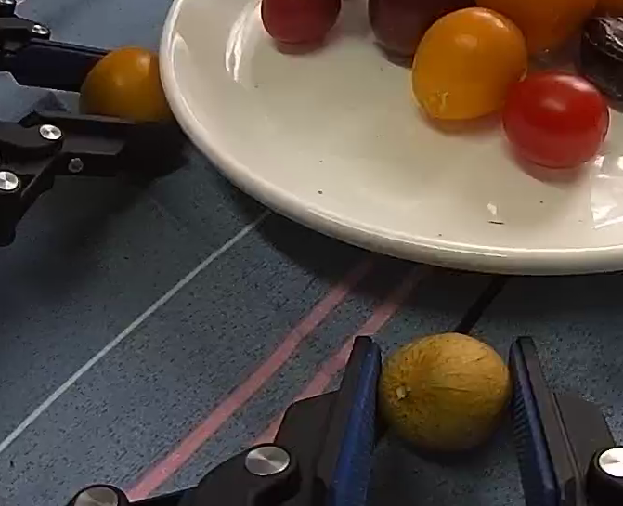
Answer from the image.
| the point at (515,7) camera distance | 166 millimeters |
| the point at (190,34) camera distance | 198 millimeters |
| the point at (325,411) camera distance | 99 millimeters |
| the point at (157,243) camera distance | 178 millimeters |
